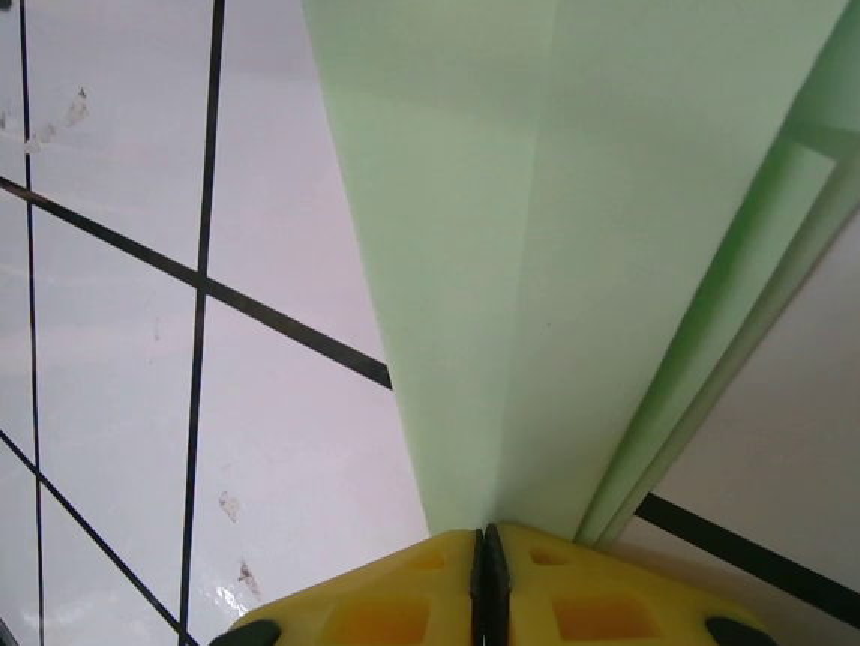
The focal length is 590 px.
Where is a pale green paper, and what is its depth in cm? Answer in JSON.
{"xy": [796, 173], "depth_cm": 6.1}
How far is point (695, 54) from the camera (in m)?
0.063
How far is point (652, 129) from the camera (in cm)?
6.7
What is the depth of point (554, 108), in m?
0.074
